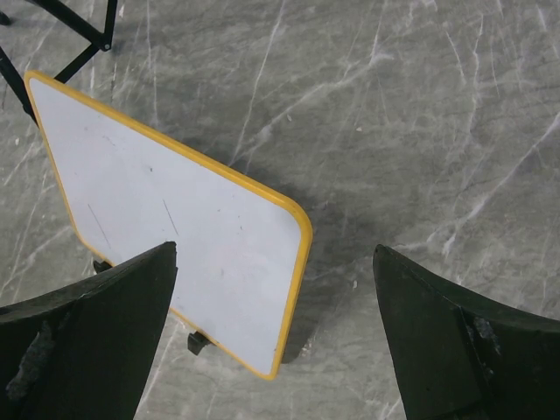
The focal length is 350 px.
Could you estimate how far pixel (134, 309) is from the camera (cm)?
Roughly 10.7 centimetres from the viewpoint.
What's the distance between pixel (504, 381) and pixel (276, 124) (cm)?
That's roughly 34.1 centimetres.
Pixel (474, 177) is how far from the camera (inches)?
12.0 inches or so.
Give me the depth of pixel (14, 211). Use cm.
Somewhere near 50.2 centimetres.
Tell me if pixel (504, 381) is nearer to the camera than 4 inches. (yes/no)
Yes
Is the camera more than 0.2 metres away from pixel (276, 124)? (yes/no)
Yes
